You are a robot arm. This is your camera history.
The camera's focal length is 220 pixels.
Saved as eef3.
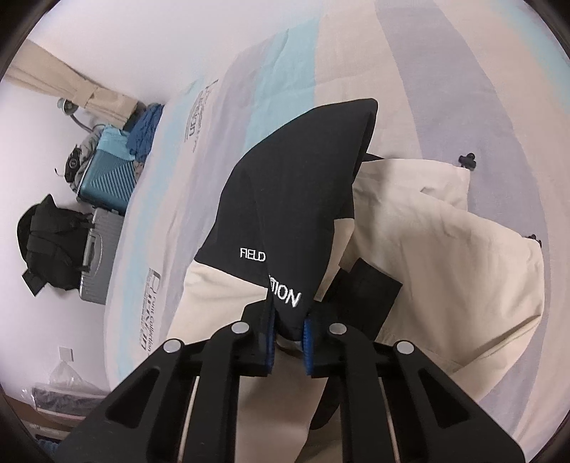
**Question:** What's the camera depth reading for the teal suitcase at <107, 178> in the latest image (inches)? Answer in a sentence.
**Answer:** Its depth is about 26.2 in.

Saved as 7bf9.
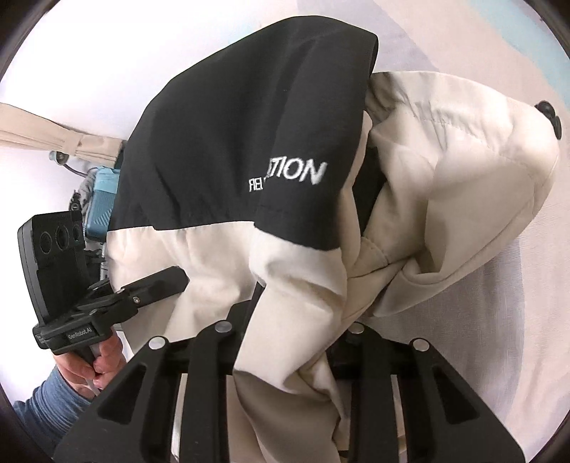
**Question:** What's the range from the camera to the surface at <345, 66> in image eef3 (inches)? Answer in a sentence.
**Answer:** The depth is 10.7 in.

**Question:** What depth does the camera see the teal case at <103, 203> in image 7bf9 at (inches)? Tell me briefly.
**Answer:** 29.6 in.

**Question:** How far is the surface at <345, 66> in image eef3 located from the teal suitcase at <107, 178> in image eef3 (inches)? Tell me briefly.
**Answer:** roughly 37.5 in

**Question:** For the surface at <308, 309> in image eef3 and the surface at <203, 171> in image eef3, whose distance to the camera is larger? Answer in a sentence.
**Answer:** The surface at <203, 171> in image eef3 is further.

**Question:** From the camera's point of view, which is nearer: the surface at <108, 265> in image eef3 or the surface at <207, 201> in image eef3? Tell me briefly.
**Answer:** The surface at <207, 201> in image eef3.

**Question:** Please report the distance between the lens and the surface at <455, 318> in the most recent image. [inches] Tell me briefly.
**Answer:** About 3.7 in.

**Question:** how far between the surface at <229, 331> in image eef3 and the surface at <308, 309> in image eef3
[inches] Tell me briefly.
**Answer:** 1.4 in

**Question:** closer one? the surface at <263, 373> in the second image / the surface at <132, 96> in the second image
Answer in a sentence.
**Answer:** The surface at <263, 373> in the second image is closer.

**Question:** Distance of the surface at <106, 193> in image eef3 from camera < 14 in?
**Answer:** no

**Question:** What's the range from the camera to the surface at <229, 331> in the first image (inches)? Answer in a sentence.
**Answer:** The depth is 2.8 in.

